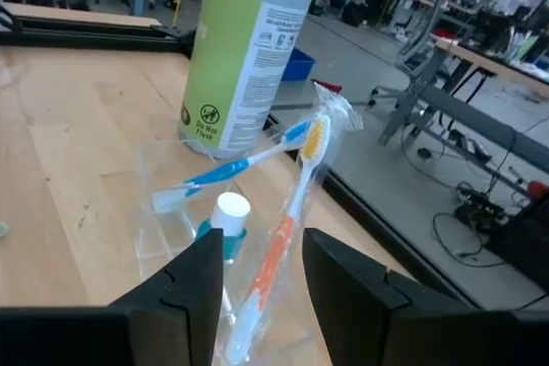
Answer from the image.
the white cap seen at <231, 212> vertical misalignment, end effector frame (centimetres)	3 down
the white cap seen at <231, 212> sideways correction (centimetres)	1 left
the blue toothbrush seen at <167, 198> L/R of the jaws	left
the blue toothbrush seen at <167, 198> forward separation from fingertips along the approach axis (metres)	0.16
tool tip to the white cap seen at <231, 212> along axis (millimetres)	93
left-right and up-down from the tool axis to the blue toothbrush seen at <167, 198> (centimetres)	7 left / 5 down
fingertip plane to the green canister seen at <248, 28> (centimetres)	24
